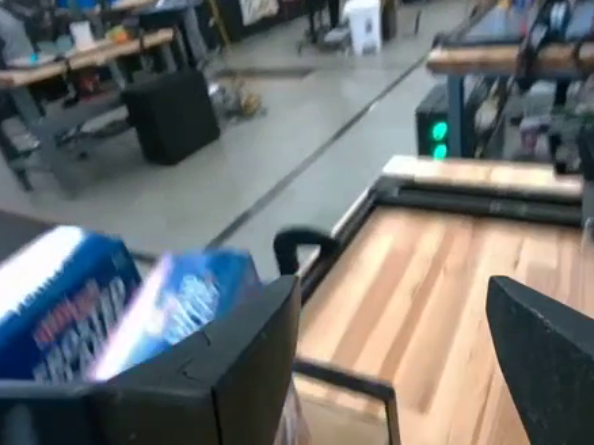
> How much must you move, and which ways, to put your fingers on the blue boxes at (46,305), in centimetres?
13.3 cm left, 3.4 cm down, 5.2 cm forward
